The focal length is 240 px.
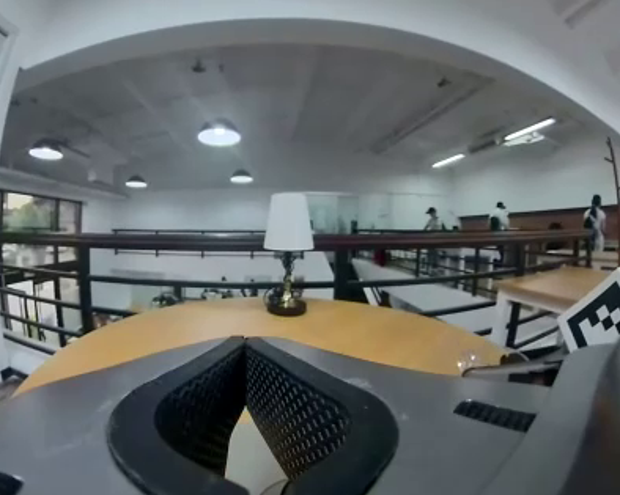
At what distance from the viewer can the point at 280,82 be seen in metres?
3.13

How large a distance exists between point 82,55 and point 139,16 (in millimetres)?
434

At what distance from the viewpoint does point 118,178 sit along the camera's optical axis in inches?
170.56

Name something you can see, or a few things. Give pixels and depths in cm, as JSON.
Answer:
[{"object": "small table lamp", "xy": [290, 223], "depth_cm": 70.1}, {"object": "black railing", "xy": [123, 244], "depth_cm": 89.5}]

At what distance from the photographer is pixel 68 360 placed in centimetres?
28.6

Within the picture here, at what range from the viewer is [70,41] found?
63.0 centimetres

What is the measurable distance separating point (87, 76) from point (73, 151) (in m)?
1.37

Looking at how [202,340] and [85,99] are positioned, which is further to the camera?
[85,99]

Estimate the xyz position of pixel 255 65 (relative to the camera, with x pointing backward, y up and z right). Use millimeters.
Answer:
(-2634, 2465, -596)

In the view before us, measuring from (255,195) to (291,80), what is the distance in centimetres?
302.0

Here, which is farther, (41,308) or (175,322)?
(41,308)

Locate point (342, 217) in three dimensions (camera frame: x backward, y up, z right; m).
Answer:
(-6.444, 0.779, 0.862)

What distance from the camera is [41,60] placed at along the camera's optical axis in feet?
1.91

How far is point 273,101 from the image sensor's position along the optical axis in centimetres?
360.8

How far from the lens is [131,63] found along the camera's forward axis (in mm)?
1912

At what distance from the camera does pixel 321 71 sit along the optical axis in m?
2.99

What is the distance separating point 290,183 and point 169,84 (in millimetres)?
3650

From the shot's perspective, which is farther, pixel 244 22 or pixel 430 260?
pixel 430 260
